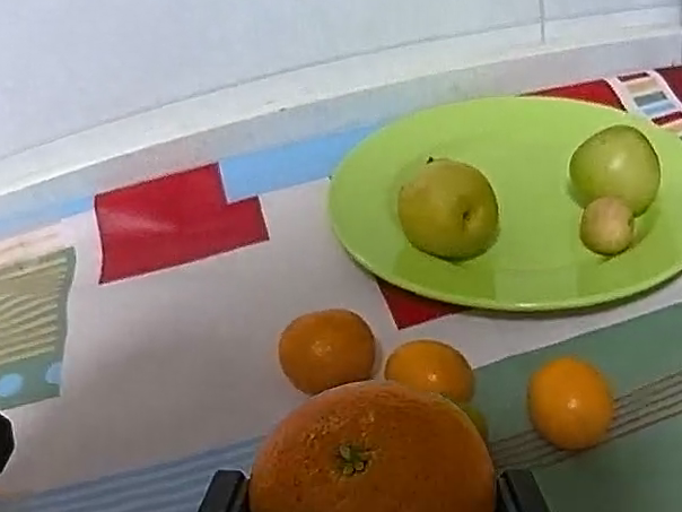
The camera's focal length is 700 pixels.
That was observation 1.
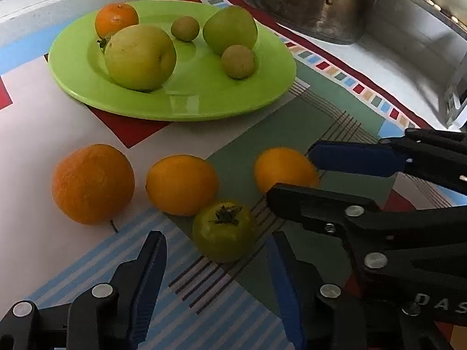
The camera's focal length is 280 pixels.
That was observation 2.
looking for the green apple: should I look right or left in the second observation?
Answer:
left
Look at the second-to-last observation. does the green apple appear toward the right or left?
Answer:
right
